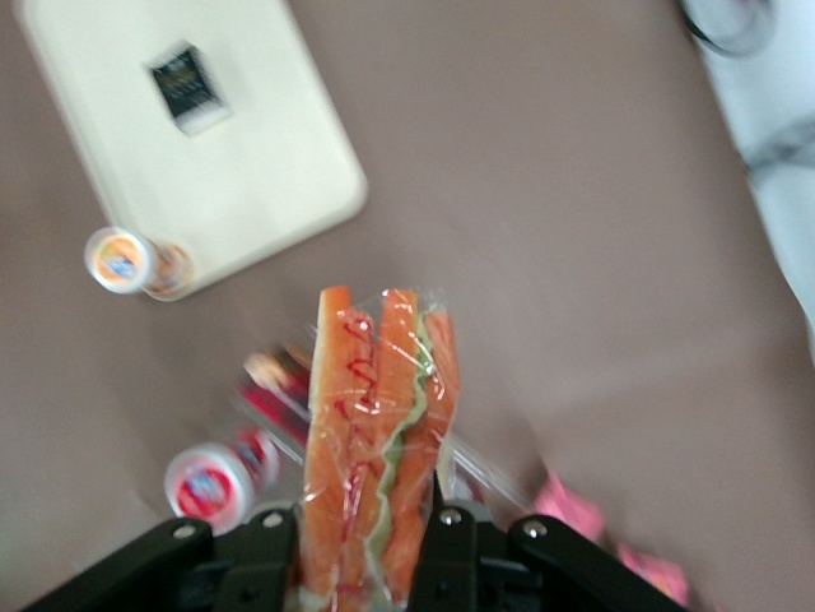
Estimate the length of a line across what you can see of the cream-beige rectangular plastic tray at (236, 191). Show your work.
Actual size ~ 27.6 cm
Edges: (81, 157), (310, 55)
Apparent size = sqrt((310 - 81)**2 + (157 - 55)**2) = 251 px
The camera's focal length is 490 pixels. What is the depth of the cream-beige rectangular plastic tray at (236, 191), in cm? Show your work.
Depth = focal length * actual size / apparent size = 490 * 27.6 / 251 = 53.9 cm
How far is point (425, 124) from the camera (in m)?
0.511
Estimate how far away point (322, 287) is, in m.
0.516
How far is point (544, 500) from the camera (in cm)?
45.1
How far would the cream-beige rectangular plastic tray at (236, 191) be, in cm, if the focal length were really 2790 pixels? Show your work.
Depth = focal length * actual size / apparent size = 2790 * 27.6 / 251 = 306.8 cm
